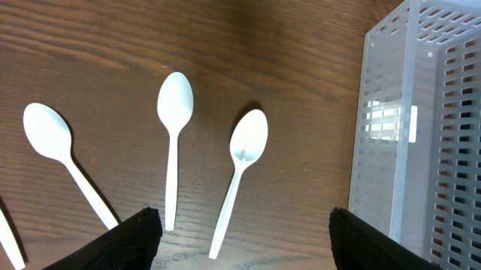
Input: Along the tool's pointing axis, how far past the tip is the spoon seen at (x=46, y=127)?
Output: 6.0 in
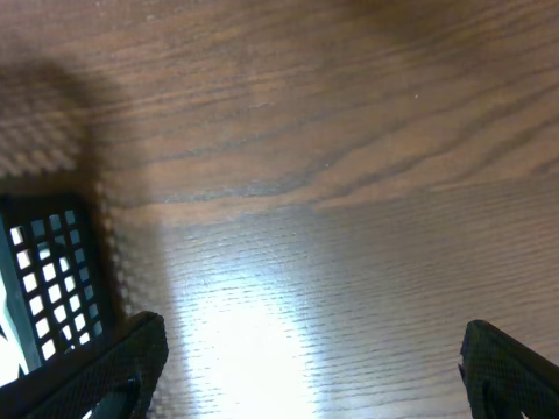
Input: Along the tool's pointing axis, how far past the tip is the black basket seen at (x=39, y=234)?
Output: 3.9 in
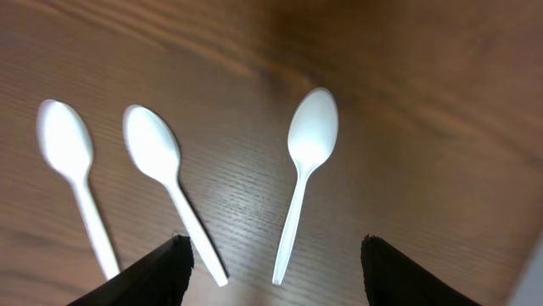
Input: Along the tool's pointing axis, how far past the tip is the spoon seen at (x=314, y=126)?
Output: 5.1 in
